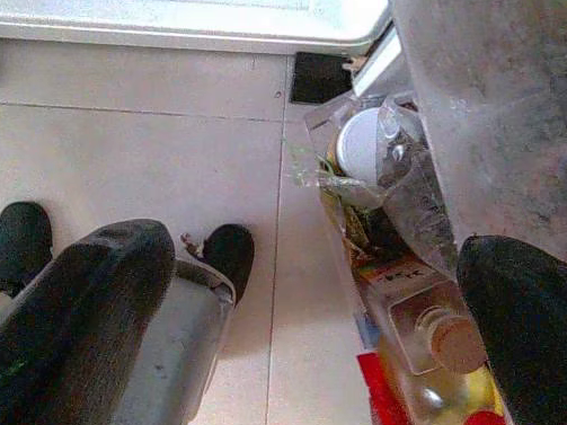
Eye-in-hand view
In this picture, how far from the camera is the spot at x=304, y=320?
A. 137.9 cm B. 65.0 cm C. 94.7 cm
B. 65.0 cm
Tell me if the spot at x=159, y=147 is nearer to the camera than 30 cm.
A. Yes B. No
B. No
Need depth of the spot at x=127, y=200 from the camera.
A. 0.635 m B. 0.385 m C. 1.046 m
A. 0.635 m
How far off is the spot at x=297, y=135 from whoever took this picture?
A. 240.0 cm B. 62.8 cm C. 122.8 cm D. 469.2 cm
B. 62.8 cm
